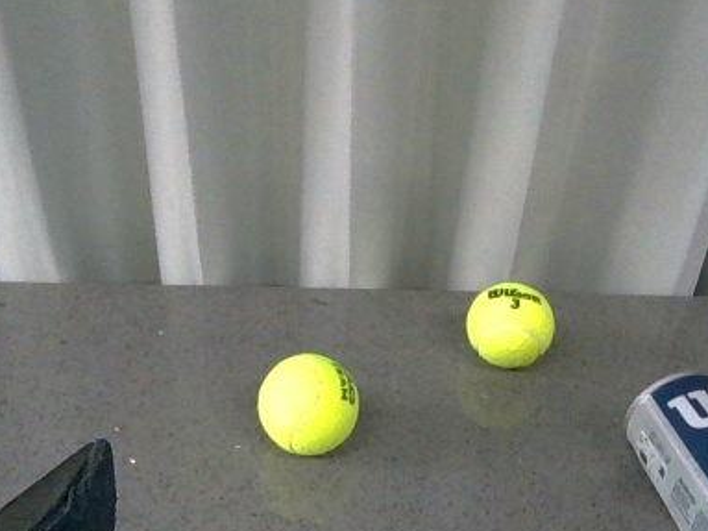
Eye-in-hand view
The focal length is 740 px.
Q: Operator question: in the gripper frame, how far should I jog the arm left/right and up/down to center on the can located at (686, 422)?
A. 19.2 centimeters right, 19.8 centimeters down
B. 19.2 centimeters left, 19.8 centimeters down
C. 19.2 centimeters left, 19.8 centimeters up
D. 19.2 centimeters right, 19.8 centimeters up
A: A
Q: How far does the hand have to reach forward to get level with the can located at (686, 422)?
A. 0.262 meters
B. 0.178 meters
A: A
